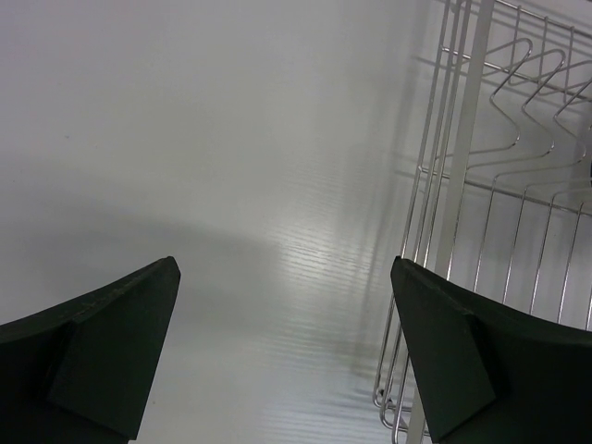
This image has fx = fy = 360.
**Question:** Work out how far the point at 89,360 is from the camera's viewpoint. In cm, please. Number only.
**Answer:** 8.8

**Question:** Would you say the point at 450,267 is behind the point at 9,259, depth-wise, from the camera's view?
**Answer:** Yes.

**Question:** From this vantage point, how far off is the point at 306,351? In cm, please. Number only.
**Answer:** 29.6

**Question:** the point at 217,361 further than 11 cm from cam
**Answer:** Yes.

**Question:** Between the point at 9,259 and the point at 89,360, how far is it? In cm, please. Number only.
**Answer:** 23.3

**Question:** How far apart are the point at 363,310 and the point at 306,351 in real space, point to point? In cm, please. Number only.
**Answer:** 5.9

